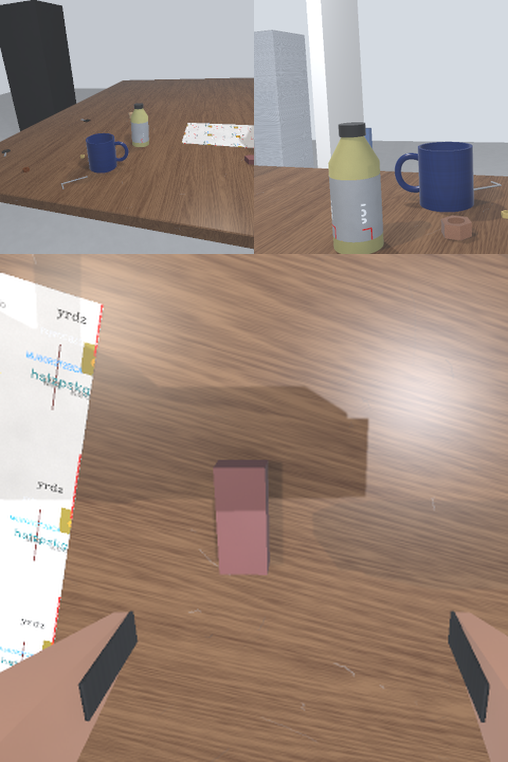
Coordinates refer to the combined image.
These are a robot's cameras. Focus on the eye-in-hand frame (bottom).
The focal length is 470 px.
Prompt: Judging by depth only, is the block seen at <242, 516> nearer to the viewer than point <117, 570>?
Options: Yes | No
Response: Yes

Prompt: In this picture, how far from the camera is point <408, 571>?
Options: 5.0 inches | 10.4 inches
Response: 10.4 inches

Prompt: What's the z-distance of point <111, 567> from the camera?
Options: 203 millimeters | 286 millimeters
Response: 286 millimeters

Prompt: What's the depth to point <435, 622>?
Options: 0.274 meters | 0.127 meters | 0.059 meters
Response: 0.274 meters

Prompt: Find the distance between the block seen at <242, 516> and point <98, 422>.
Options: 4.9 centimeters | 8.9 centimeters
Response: 8.9 centimeters

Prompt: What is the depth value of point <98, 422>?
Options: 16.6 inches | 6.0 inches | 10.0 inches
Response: 10.0 inches

